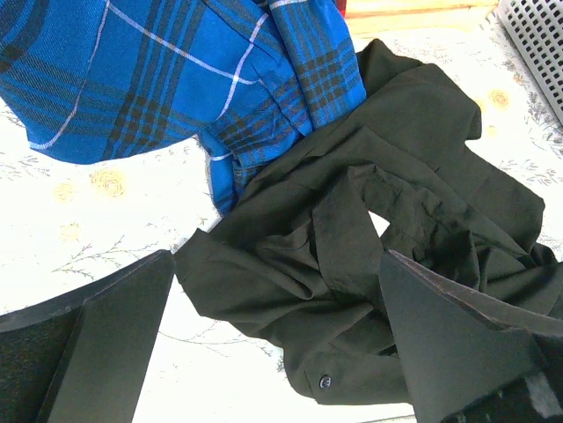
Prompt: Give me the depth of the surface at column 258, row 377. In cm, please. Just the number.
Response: 31.5

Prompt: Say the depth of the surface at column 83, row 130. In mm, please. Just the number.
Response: 214

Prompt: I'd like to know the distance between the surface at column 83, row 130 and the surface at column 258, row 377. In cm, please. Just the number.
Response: 24.9

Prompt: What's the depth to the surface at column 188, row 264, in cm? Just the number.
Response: 28.2

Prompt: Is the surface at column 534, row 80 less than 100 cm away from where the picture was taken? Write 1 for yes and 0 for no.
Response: 1

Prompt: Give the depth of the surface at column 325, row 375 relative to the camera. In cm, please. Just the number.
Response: 30.9

